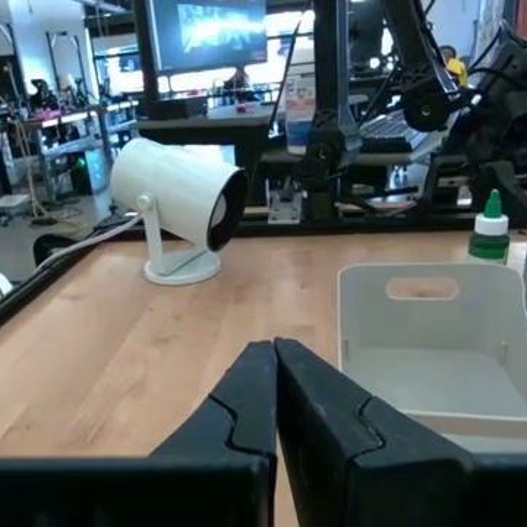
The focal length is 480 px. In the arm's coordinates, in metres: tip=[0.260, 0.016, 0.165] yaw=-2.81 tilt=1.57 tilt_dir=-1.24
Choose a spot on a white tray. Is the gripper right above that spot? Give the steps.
White tray: at (456, 344)
Going straight down, the gripper lands: below the image
Offset right in the image ≈ 0.172 m
Offset up in the image ≈ 0.260 m
Image right, in the arm's axes = (cos(yaw), sin(yaw)) = (cos(-2.81), sin(-2.81)) = (-0.946, -0.326)
Image up, in the arm's axes = (-sin(yaw), cos(yaw)) = (0.326, -0.946)
Move = offset right × image right + offset up × image up = 0.172 × (-0.946, -0.326) + 0.260 × (0.326, -0.946) = (-0.078, -0.302) m
New position = tip + move = (0.260, 0.016) + (-0.078, -0.302) = (0.182, -0.286) m
Distance to move = √((-0.078)² + (-0.302)²) = 0.312 m
Lined up (within 0.02 m)? 0.312 ≥ 0.02, so no
